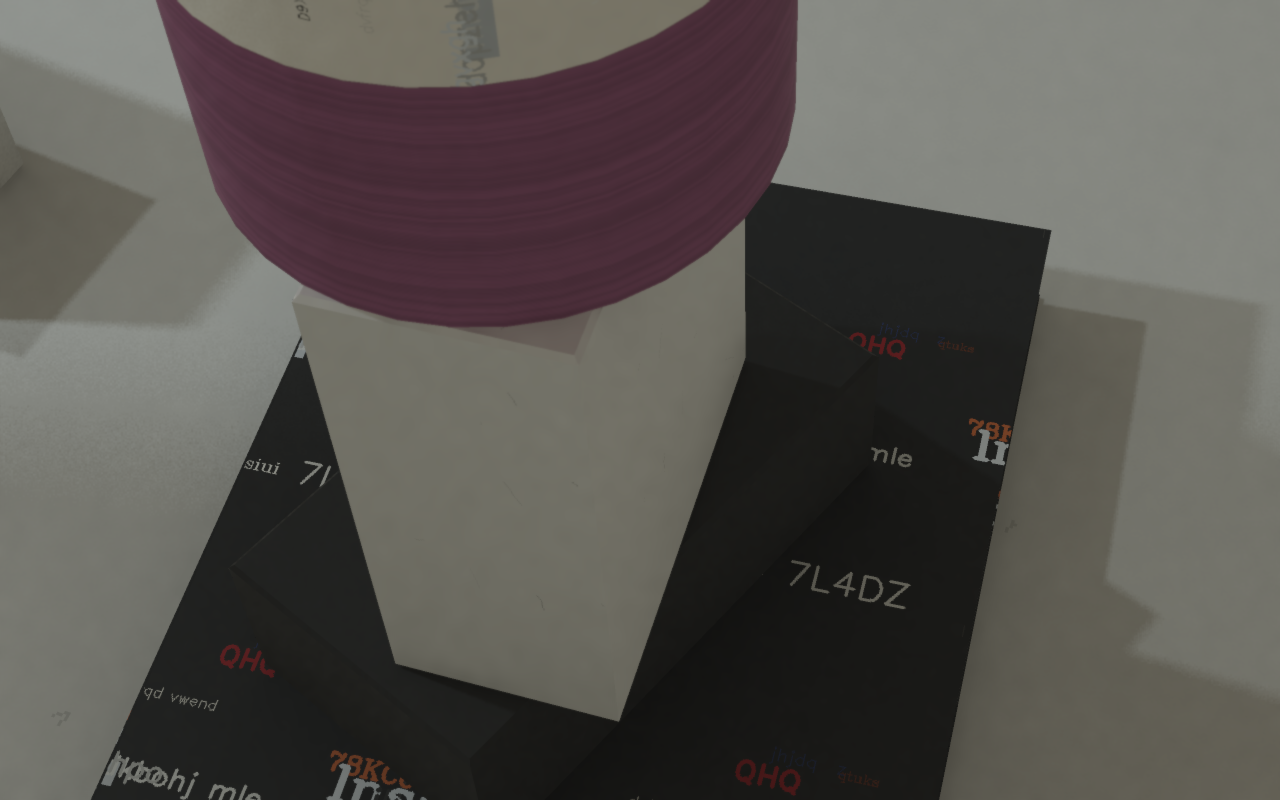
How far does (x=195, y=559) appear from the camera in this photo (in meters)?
0.40

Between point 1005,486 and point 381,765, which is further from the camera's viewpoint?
point 1005,486

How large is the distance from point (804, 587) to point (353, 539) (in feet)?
0.27

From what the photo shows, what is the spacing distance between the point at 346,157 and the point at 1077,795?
0.659 ft

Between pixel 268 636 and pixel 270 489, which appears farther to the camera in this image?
pixel 270 489

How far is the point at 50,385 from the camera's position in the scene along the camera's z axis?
0.43m

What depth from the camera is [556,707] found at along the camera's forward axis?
32.6cm

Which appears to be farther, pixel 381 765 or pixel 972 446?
pixel 972 446

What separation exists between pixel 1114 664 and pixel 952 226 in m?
0.09

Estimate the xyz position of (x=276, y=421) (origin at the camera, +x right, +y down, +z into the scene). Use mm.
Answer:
(-69, 4, 392)

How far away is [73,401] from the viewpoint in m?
0.42

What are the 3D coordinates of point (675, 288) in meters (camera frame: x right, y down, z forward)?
(0.005, -0.015, 0.285)

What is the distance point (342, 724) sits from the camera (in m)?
0.35

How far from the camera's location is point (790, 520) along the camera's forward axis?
1.192 ft

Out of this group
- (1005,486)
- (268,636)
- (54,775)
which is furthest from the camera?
(1005,486)

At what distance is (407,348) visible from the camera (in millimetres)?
249

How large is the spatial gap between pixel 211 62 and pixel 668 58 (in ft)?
0.16

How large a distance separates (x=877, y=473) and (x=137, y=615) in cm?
14.2

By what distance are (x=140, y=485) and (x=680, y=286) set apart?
6.49 inches

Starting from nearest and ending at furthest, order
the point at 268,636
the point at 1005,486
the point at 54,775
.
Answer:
the point at 268,636 < the point at 54,775 < the point at 1005,486

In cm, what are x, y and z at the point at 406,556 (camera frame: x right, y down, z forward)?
(-3.3, 2.2, 29.2)

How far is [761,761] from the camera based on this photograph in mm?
347

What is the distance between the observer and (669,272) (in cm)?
24.7
